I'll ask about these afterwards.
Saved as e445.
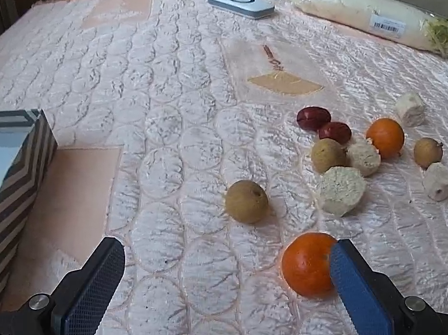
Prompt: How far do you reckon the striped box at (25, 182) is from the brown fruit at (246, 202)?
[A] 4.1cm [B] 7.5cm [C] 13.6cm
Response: C

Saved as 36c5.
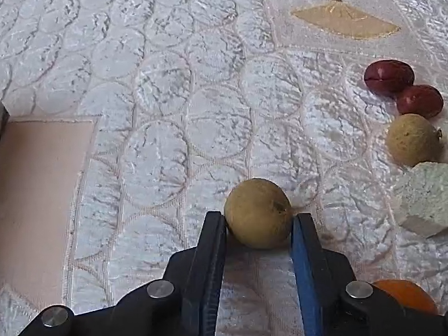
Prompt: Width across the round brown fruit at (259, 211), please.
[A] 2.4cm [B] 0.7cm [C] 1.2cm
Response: A

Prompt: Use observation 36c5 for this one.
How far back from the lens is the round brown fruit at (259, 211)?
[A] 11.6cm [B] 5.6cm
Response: A

